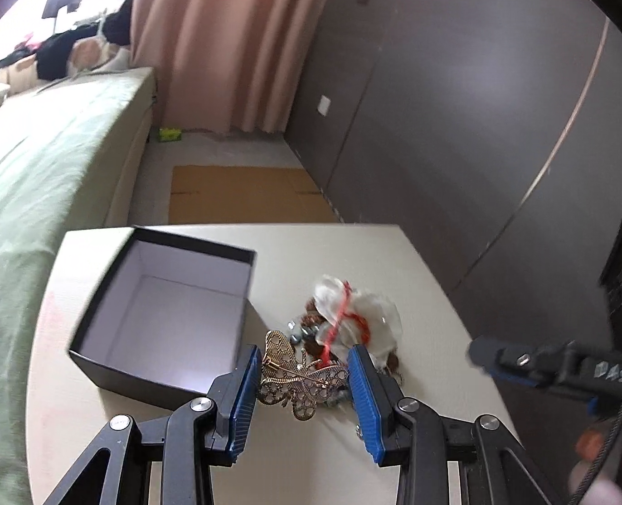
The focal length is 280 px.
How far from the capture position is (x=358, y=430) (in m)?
0.178

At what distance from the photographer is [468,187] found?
0.610m

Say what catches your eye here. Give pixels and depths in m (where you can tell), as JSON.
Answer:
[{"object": "gold filigree butterfly brooch", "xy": [299, 379]}, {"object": "green-covered bed", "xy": [29, 169]}, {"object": "open black box", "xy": [170, 318], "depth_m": 0.202}, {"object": "grey wardrobe wall", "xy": [460, 101], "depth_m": 0.588}, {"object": "white table", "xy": [415, 291], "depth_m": 0.309}]

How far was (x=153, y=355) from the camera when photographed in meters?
0.174

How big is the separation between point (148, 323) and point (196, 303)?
46mm

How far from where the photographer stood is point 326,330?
196 mm

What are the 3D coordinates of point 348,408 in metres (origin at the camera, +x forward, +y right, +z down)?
(0.192, 0.030, 0.121)

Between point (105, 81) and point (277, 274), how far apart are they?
1.153 meters

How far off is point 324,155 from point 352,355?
123.7 centimetres

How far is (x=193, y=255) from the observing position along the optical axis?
205 millimetres

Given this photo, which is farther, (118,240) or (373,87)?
(373,87)

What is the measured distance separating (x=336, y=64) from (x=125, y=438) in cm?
139.7

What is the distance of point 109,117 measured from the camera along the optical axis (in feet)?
1.601

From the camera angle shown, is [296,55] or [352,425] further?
[296,55]

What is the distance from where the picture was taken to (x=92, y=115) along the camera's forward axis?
479 millimetres

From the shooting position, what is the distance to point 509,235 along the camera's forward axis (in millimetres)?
515

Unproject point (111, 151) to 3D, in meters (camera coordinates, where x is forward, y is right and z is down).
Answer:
(0.479, -0.441, -0.239)

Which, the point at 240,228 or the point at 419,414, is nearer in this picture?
the point at 419,414
